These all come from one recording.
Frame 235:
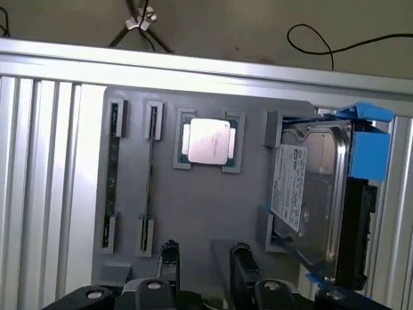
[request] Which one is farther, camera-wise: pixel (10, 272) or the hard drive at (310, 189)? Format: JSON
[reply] {"estimate": "pixel (10, 272)"}
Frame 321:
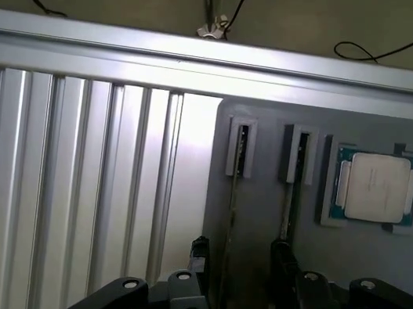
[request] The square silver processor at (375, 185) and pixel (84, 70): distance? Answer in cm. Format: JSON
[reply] {"estimate_cm": 20.0}
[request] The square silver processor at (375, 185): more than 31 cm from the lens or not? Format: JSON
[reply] {"estimate": false}
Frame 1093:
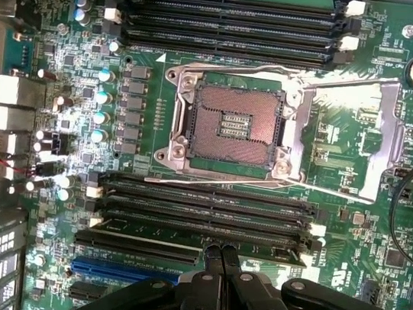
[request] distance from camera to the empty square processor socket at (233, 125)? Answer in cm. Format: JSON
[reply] {"estimate_cm": 20.4}
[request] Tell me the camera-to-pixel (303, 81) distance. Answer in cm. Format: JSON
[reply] {"estimate_cm": 19.9}
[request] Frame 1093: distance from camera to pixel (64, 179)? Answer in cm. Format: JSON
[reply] {"estimate_cm": 20.9}
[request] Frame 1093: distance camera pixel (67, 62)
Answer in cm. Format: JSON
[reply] {"estimate_cm": 21.3}
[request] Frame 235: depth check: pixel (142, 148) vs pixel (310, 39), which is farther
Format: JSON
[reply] {"estimate": "pixel (310, 39)"}
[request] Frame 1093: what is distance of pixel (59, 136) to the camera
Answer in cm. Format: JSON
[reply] {"estimate_cm": 20.6}
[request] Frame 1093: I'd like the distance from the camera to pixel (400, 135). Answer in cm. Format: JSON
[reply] {"estimate_cm": 13.7}
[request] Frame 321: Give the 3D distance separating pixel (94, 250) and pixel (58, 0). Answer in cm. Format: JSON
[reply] {"estimate_cm": 106.7}
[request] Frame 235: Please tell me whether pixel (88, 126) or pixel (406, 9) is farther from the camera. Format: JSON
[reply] {"estimate": "pixel (406, 9)"}
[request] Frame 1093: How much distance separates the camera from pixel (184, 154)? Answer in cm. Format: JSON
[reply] {"estimate_cm": 20.3}
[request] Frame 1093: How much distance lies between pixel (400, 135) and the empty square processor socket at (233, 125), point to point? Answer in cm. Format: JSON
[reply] {"estimate_cm": 9.8}
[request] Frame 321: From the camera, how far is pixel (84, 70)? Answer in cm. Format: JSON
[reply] {"estimate_cm": 20.5}
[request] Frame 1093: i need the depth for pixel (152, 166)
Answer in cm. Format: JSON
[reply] {"estimate_cm": 21.2}
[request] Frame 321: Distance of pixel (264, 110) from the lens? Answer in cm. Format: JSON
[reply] {"estimate_cm": 20.1}
